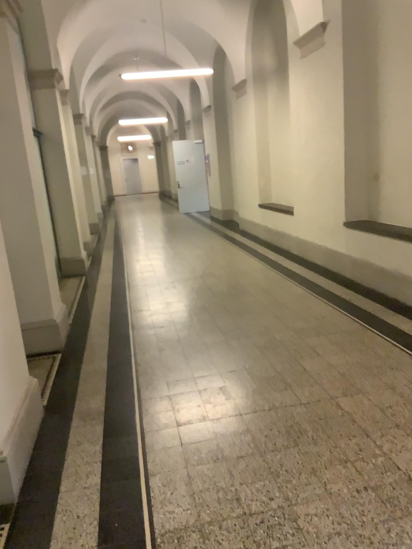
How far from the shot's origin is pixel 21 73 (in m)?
3.92

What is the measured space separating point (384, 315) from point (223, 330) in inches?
59.5

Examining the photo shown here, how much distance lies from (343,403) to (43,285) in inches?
105

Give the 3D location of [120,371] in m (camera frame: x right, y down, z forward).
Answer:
(-0.66, 0.79, 3.56)

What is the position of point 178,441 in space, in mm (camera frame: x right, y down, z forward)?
(-152, 976, 2590)

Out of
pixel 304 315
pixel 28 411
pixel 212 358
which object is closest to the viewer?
pixel 28 411

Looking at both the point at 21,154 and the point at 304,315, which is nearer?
the point at 21,154

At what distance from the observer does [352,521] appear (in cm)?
194

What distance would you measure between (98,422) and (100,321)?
6.29ft

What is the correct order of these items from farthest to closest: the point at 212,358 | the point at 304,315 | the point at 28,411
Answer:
the point at 304,315
the point at 212,358
the point at 28,411

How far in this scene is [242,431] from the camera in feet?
8.68

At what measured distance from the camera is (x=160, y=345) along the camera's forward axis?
13.1 ft

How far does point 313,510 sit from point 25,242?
307 cm

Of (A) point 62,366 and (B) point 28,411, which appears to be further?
(A) point 62,366

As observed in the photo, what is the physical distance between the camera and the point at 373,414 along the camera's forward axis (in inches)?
107

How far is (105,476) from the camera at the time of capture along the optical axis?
2.34 m

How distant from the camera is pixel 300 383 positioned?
313 centimetres

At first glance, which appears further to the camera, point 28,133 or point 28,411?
point 28,133

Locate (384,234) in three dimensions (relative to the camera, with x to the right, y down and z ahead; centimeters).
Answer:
(189, -37, 485)

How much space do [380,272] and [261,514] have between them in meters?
3.54

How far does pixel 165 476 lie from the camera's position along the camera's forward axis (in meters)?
2.32

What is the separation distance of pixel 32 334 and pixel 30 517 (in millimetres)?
2166

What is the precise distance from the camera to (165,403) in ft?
9.90
